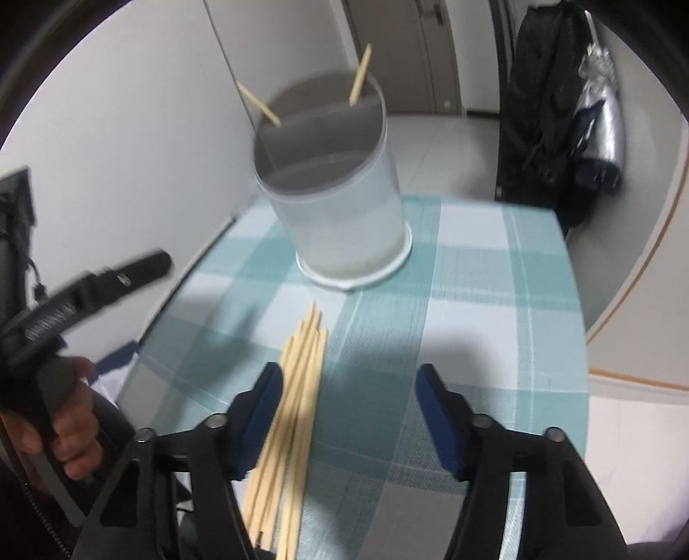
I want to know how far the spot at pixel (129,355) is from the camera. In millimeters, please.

around 633 millimeters

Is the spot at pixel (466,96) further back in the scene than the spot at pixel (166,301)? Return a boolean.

true

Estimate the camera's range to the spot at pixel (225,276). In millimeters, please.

around 294 millimeters

